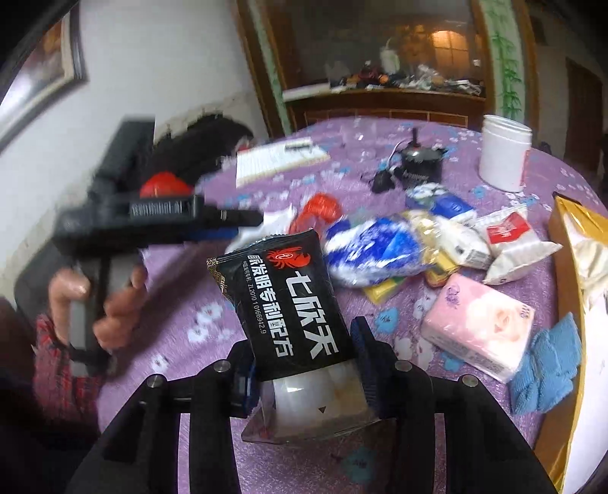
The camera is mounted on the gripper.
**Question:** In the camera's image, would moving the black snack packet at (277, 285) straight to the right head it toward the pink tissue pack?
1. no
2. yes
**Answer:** 2

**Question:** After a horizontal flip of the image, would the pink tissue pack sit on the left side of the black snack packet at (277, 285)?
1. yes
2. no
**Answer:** 1

